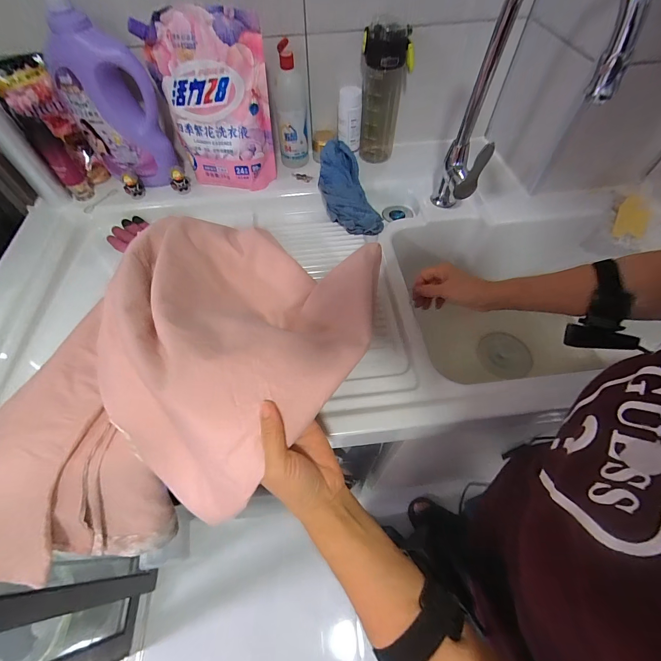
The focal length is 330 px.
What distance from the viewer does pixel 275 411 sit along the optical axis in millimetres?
294

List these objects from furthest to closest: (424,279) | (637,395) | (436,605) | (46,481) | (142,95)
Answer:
(142,95) → (424,279) → (46,481) → (436,605) → (637,395)

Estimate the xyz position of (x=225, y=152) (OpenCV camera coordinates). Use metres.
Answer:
(-0.202, -0.341, 0.614)

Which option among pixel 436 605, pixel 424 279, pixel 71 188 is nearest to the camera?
pixel 436 605

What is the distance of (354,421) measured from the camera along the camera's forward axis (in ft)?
1.380

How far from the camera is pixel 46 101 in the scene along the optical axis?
1.932 feet

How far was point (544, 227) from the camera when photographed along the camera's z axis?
2.094 feet

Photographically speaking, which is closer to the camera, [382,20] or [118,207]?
[382,20]

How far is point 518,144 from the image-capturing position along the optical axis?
0.666 m

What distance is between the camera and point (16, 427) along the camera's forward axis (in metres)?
0.385

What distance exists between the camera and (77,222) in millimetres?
659

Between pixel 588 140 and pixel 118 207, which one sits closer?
pixel 588 140

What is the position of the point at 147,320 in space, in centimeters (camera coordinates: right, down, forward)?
(-21.8, -1.2, 38.6)

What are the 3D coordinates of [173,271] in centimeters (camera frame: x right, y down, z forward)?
(-21.4, -8.1, 44.1)

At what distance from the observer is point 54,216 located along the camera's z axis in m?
0.659

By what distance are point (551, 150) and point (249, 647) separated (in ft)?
5.180

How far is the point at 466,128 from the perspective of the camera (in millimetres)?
556

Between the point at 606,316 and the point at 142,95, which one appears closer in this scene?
the point at 606,316

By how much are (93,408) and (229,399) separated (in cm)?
22.8

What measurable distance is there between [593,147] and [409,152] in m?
0.337

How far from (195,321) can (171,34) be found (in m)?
0.490

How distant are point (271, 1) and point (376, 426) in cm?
64.6

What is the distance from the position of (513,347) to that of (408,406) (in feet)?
1.348
